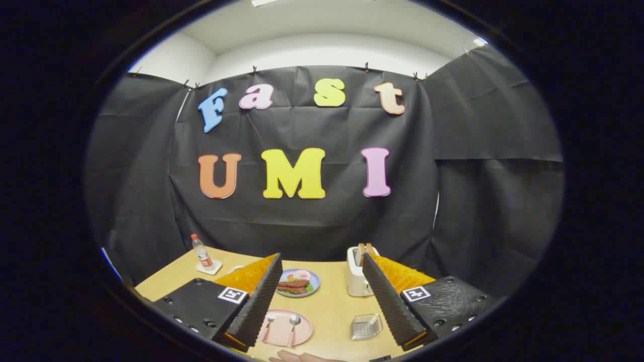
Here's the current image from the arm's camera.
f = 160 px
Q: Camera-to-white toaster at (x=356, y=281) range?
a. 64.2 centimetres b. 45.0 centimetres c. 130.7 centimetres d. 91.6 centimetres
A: b
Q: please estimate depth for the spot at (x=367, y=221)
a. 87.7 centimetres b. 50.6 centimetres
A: a
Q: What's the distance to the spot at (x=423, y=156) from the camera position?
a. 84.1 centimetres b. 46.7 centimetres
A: a
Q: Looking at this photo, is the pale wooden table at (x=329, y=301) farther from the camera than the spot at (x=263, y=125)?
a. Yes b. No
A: b
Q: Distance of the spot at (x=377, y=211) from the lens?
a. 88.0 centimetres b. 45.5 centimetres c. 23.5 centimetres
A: a
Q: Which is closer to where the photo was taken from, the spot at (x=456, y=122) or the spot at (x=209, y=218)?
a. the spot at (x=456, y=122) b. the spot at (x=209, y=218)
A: a
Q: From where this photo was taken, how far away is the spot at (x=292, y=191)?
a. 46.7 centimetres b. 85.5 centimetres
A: b
